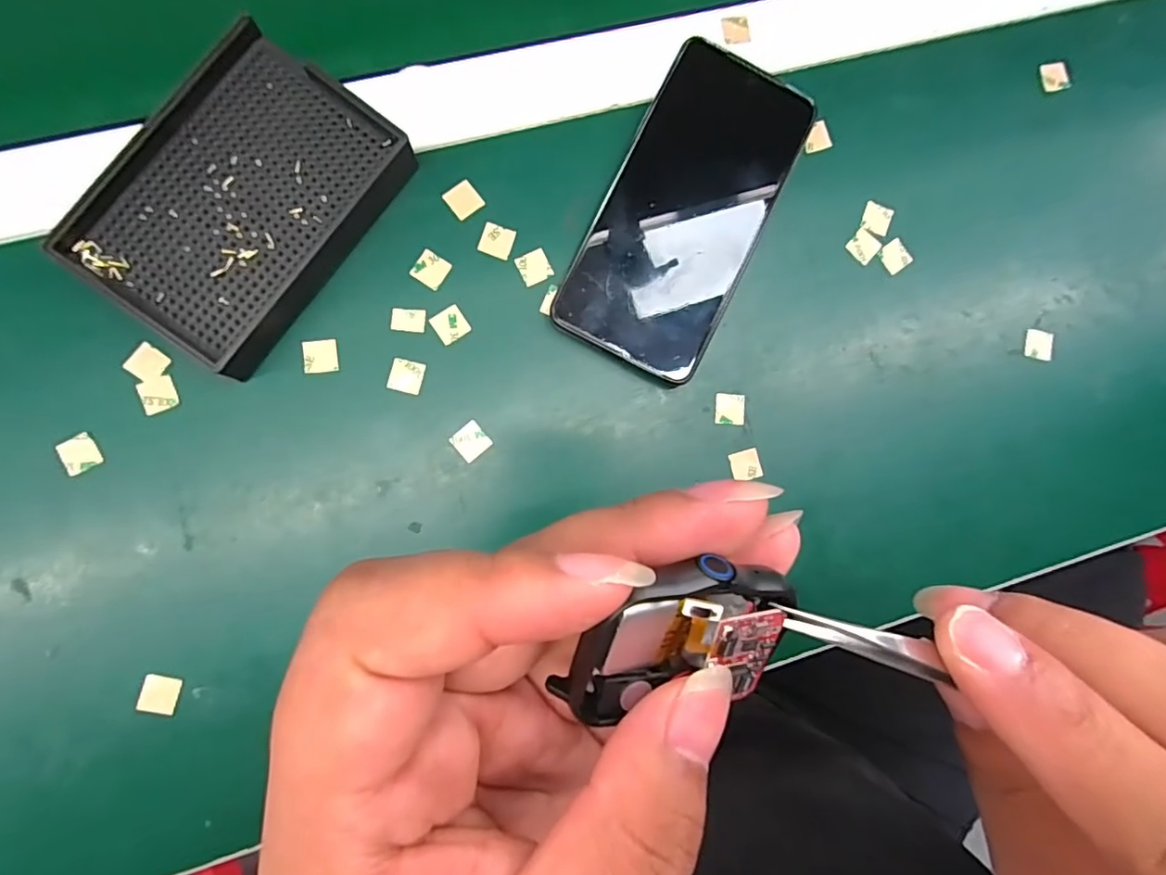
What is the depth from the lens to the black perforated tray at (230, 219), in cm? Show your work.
Edge pixels: (328, 74), (136, 316)
Actual size across the line of sight ≈ 14.2 cm
Apparent size = √((328 − 136)² + (316 − 74)²) = 309 px
Focal length ≈ 550 px
Distance from the camera = focal length × actual size ÷ apparent size = 550 × 14.2 ÷ 309 = 25.3 cm
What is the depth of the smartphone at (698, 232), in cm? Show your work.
Edge pixels: (759, 67), (612, 355)
Actual size across the line of sight ≈ 16.4 cm
Apparent size = √((759 − 612)² + (355 − 67)²) = 323 px
Distance from the camera = focal length × actual size ÷ apparent size = 550 × 16.4 ÷ 323 = 27.9 cm
